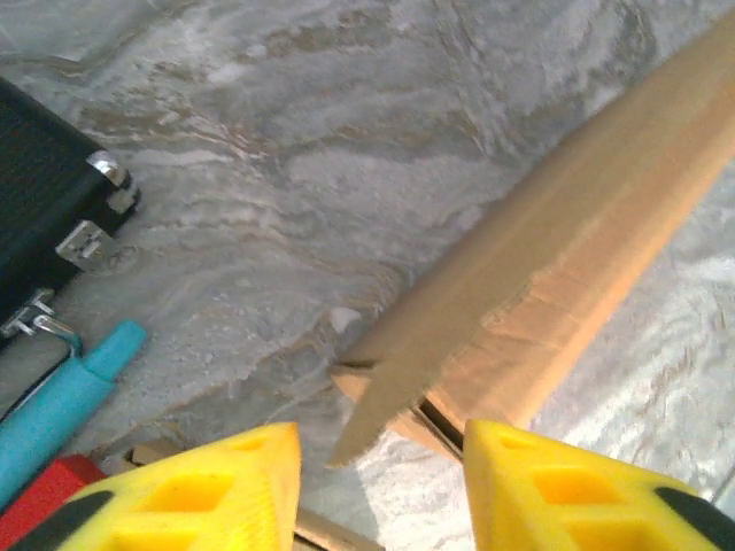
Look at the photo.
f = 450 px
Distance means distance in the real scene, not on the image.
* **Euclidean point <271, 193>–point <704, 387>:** 385 mm
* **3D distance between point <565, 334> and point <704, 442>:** 283 mm
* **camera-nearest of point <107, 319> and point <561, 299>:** Point <561, 299>
